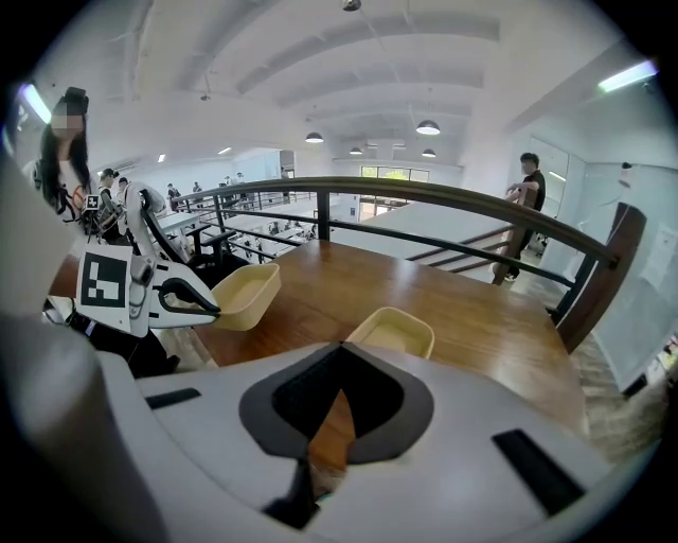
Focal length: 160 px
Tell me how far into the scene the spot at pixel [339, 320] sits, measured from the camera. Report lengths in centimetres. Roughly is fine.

roughly 34 cm

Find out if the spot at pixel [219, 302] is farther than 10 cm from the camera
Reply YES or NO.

YES

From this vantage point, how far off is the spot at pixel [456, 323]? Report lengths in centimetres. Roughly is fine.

roughly 32 cm

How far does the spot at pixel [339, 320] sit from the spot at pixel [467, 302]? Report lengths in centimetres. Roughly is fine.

roughly 37 cm

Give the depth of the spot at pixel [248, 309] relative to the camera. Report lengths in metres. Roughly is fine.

roughly 0.22 m

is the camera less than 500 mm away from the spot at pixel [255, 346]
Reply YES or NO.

YES

